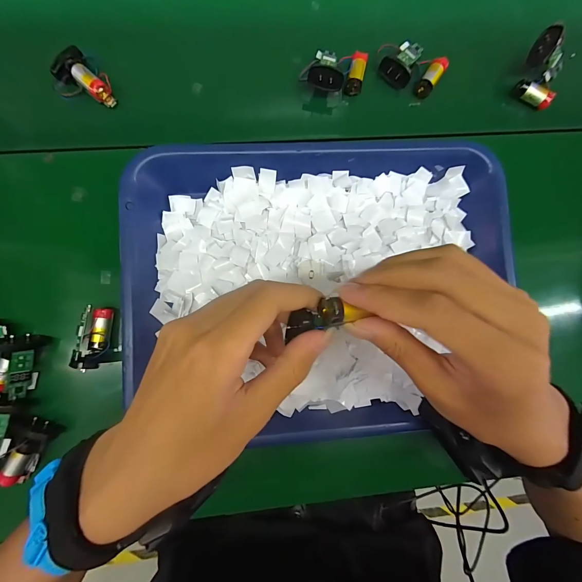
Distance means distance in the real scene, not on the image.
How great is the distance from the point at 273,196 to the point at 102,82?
189mm

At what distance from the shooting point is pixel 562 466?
0.167 metres

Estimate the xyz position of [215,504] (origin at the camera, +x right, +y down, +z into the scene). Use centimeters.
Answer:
(-11.9, 33.5, 45.8)

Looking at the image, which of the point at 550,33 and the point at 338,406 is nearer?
the point at 338,406

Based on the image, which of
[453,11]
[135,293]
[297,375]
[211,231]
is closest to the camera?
[297,375]

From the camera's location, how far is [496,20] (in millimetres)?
317

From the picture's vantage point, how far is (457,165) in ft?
0.903

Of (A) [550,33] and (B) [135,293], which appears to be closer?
(B) [135,293]

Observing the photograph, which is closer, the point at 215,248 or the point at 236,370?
the point at 236,370

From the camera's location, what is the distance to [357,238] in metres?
0.268

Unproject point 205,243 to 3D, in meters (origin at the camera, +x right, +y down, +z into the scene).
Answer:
(-0.076, -0.042, 0.260)

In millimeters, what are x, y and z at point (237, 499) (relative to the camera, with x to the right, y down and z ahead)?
(-87, 339, 473)

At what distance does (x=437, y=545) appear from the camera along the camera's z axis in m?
0.370

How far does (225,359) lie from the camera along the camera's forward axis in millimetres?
129

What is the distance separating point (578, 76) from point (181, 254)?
17.97 inches

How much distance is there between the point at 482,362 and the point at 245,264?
190 mm

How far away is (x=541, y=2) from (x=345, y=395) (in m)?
0.463

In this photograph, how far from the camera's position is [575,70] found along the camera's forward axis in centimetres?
31.5

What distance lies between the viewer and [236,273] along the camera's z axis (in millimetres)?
260

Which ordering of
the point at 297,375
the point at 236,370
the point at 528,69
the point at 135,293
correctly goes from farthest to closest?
the point at 528,69 > the point at 135,293 > the point at 297,375 > the point at 236,370

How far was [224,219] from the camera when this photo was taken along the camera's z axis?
26.6cm

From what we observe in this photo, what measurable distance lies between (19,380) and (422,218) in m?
0.379

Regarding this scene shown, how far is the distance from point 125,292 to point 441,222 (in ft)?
0.947
